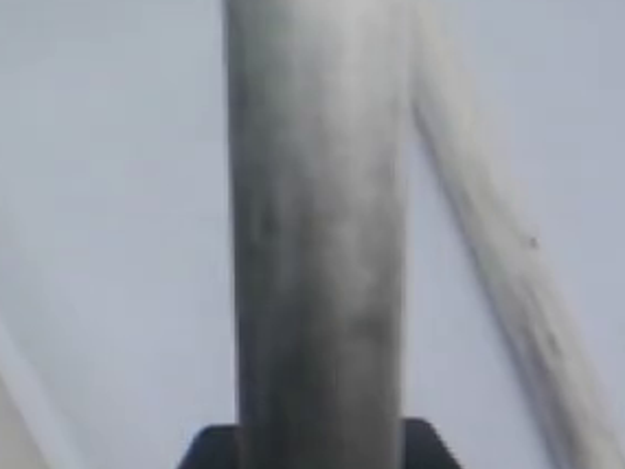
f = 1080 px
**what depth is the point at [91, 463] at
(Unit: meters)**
Approximately 0.249 m.

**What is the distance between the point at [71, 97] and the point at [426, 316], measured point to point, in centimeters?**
Approximately 10.2 cm.

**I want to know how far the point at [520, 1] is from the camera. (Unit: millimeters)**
Approximately 274 mm.

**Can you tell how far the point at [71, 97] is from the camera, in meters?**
Approximately 0.265 m.

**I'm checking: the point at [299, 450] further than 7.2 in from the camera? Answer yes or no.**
No.

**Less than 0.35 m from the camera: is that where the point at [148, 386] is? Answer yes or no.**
Yes.

